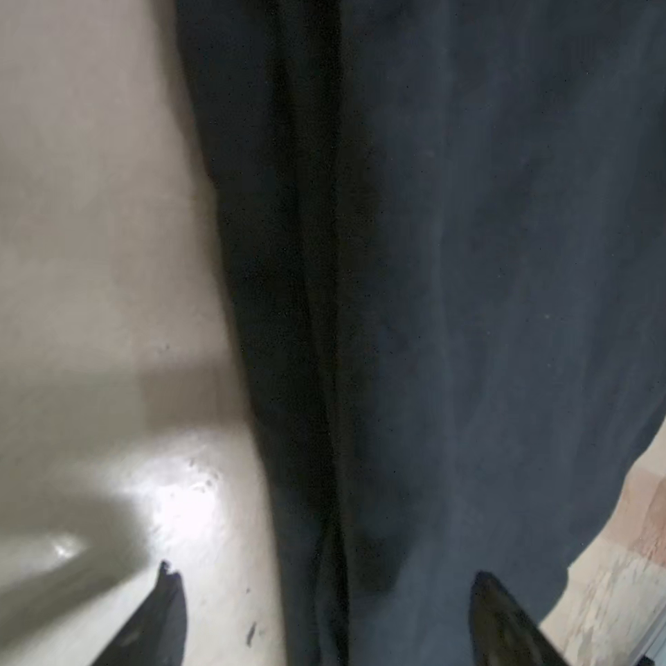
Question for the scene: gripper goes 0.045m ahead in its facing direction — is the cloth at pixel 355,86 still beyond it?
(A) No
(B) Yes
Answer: (A) No
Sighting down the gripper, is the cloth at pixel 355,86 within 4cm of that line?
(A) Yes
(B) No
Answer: (B) No
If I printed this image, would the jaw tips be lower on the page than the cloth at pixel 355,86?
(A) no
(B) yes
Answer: (B) yes
